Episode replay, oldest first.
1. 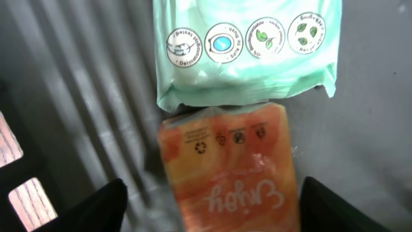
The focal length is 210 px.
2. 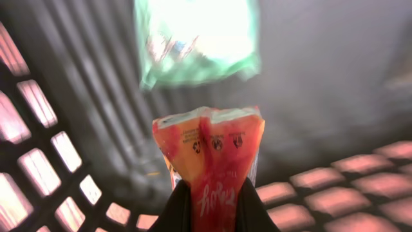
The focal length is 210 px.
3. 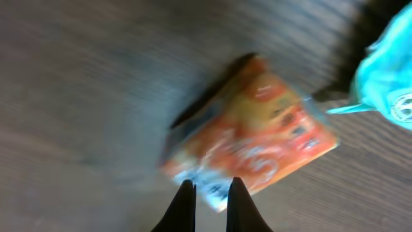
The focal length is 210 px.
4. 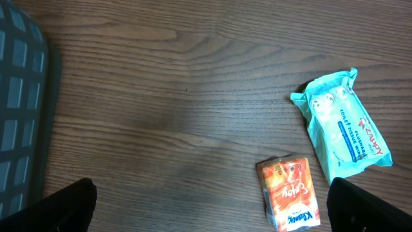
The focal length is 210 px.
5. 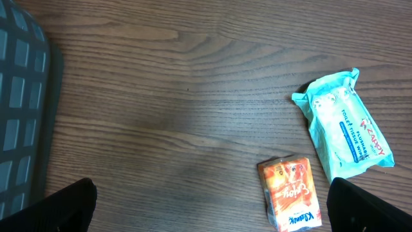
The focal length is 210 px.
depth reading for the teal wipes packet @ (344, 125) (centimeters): 22.6
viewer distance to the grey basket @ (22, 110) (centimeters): 18.6
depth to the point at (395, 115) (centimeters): 25.6
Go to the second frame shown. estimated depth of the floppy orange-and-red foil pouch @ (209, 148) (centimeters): 7.9
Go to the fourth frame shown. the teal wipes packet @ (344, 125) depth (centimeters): 22.8
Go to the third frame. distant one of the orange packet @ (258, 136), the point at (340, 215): point at (340, 215)
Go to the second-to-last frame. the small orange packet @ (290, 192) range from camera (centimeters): 22.6
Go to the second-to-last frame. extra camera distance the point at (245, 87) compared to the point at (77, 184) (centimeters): 17.3
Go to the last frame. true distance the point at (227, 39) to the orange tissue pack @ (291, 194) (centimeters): 19.2
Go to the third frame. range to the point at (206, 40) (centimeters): 9.7
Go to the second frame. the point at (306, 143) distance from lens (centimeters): 17.1
